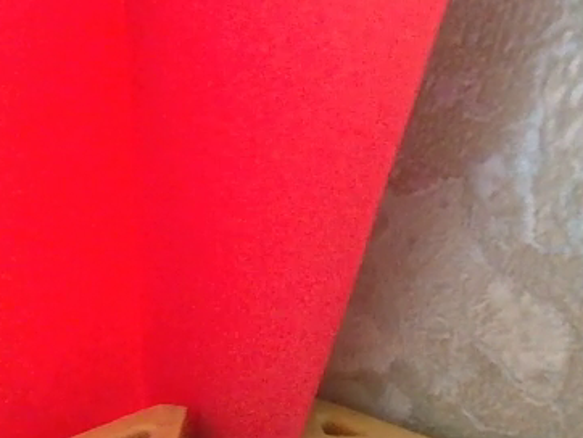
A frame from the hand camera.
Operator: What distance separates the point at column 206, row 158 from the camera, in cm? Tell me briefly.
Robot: Close to 7.6 centimetres.
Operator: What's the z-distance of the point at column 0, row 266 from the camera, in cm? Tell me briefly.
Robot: Somewhere near 7.7 centimetres.
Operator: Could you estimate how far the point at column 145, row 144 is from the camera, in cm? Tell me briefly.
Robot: Estimated at 8.4 centimetres.
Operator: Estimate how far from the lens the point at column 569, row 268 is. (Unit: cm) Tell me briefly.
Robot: Close to 6.9 centimetres.
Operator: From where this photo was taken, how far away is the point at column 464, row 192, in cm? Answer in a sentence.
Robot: I'd say 7.4 centimetres.
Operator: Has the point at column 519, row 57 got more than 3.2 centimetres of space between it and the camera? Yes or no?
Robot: yes
